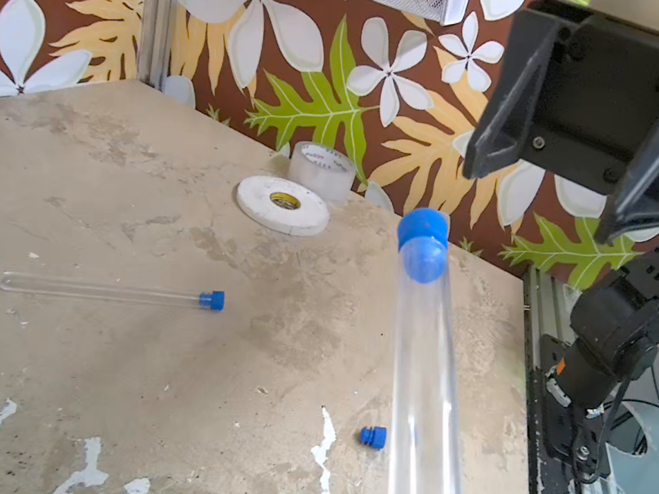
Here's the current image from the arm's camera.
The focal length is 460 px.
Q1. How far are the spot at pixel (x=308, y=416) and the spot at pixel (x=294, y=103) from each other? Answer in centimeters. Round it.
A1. 57 centimeters

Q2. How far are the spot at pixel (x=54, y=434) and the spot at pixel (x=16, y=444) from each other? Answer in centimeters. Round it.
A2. 2 centimeters

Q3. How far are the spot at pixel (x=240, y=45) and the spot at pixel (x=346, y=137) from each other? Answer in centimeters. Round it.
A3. 22 centimeters

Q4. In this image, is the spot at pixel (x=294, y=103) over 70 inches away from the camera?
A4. no

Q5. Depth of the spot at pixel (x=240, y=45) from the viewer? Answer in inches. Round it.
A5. 33 inches

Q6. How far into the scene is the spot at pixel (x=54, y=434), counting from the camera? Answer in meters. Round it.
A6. 0.33 meters

